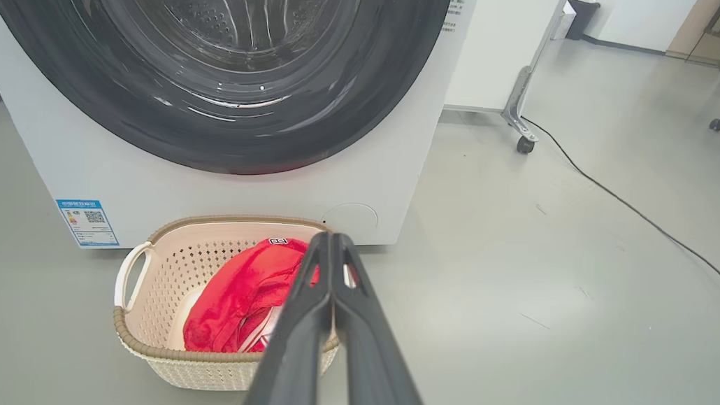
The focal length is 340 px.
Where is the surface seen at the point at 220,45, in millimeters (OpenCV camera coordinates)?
(-180, -202, 424)

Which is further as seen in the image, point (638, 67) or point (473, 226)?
point (638, 67)

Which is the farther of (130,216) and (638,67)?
(638,67)

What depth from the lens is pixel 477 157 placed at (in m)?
1.06

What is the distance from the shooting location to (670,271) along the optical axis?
803 mm

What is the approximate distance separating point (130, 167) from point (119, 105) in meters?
0.12

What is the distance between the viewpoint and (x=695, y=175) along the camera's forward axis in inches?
48.20

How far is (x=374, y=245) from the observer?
2.283 ft

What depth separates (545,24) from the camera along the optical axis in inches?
40.54

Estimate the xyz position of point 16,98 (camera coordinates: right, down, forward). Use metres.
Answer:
(-0.421, -0.127, 0.368)

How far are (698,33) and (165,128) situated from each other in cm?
413.4

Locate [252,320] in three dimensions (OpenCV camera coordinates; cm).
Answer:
(-14.2, 15.7, 45.5)

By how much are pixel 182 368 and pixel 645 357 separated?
0.71m

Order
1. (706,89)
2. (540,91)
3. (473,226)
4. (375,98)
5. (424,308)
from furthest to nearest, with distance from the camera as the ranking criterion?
1. (706,89)
2. (540,91)
3. (473,226)
4. (424,308)
5. (375,98)

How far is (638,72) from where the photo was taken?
235.1cm

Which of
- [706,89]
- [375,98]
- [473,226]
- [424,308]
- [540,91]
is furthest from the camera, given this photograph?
[706,89]

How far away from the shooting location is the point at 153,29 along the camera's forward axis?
383 millimetres

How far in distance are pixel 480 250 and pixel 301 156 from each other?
0.47m

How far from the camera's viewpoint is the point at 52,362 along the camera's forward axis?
42.4 centimetres

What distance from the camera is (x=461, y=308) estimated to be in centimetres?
62.1

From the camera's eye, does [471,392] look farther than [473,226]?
No

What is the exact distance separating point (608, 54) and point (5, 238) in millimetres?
3497

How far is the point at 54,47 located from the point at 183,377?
38.2cm
